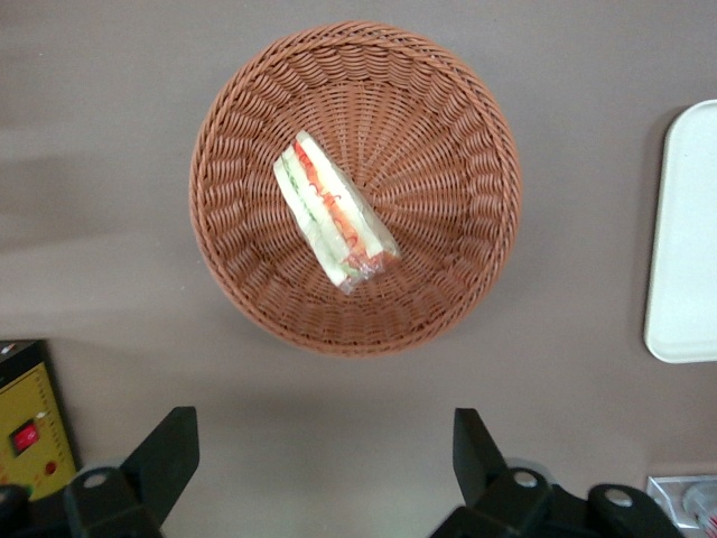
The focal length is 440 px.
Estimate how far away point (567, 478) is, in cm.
52.8
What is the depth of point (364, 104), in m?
0.398
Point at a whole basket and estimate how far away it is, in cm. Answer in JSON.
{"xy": [448, 147], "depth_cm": 40.6}
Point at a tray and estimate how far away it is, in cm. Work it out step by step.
Location: (683, 235)
Endpoints: (680, 114), (680, 363)
Size in the image = 363 - 114 = 249 px
Actual size ~ 25.8 cm
Depth = focal length * actual size / size in the image = 440 * 25.8 / 249 = 45.6 cm
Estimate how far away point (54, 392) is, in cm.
51.3
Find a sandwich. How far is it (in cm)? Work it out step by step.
Location: (334, 212)
Endpoints: (302, 231), (356, 189)
Size in the image = sqrt((356 - 302)**2 + (231 - 189)**2) = 68 px
Actual size ~ 5.5 cm
Depth = focal length * actual size / size in the image = 440 * 5.5 / 68 = 35.6 cm
